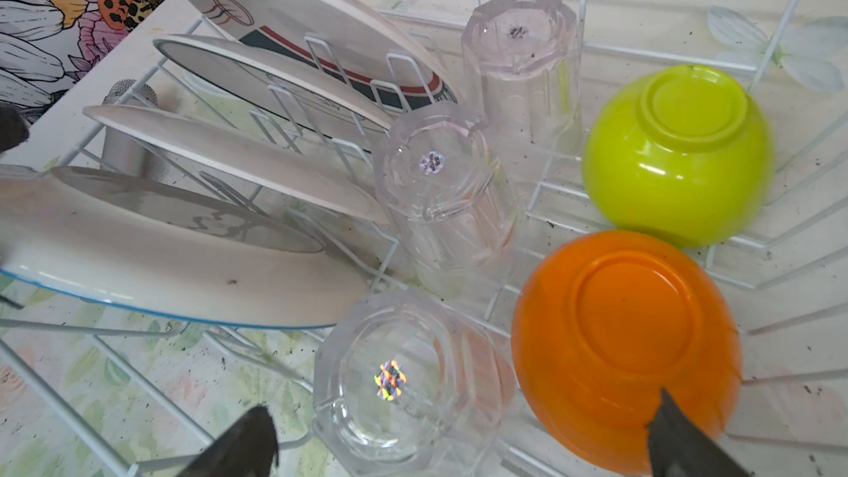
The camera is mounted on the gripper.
**Question:** If this photo were mirrored side-to-side, on which side of centre would the lime-green bowl at <678, 152> be: right or left?
**Answer:** left

**Question:** With pixel x increasing to the right, is the image centre's x minus the rack at <818, 285>'s x-coordinate negative or positive?
**Answer:** negative

